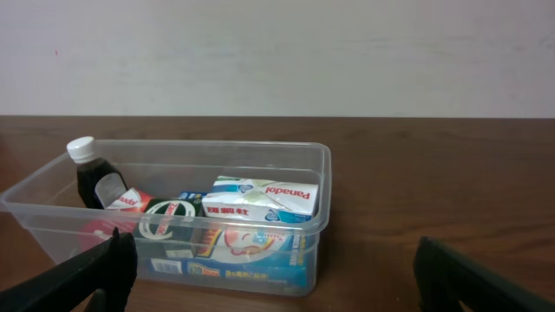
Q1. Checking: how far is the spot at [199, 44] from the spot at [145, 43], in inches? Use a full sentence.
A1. distance from the spot at [199, 44] to the spot at [145, 43] is roughly 5 inches

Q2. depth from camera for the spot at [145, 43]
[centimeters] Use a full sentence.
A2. The range from the camera to the spot at [145, 43] is 61 centimeters.

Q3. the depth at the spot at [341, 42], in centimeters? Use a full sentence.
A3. Looking through the camera, the spot at [341, 42] is about 53 centimeters away.

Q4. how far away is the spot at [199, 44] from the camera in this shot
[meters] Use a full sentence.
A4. Measured from the camera, the spot at [199, 44] is 0.59 meters away.

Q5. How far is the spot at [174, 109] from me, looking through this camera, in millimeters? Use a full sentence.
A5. Looking through the camera, the spot at [174, 109] is about 679 millimeters away.

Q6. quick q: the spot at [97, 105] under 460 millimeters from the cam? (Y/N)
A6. N.

